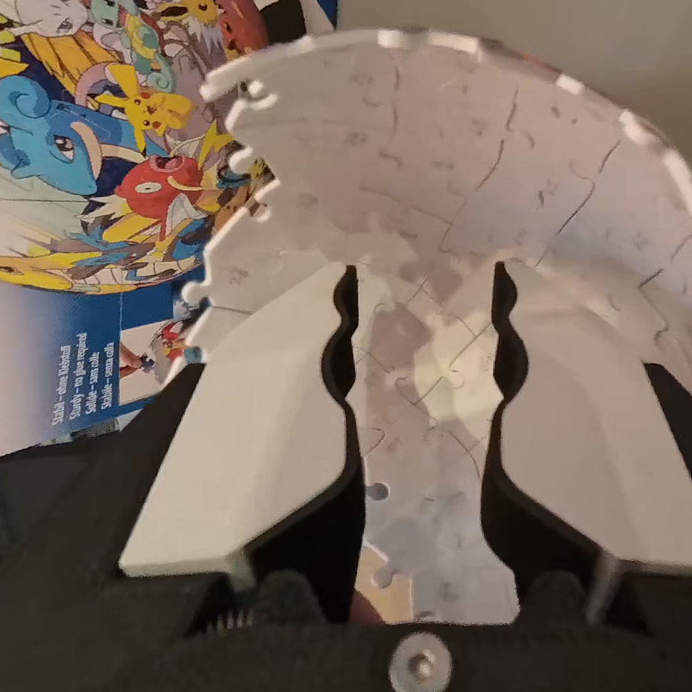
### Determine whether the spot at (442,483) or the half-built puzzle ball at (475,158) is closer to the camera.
half-built puzzle ball at (475,158)

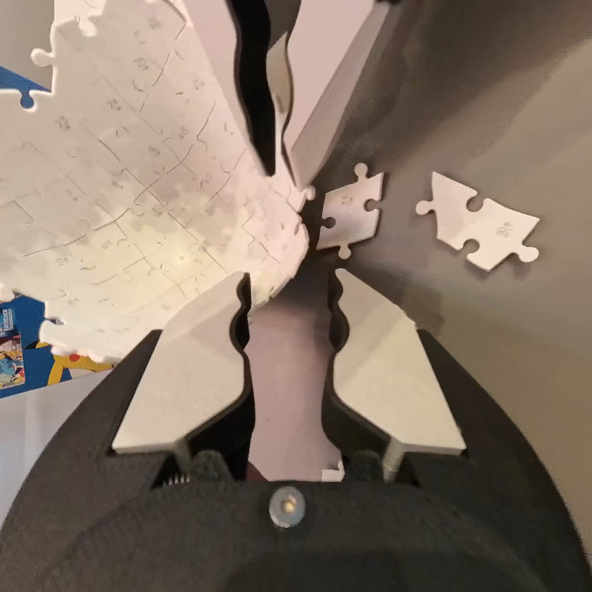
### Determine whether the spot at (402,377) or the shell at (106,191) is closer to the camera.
spot at (402,377)

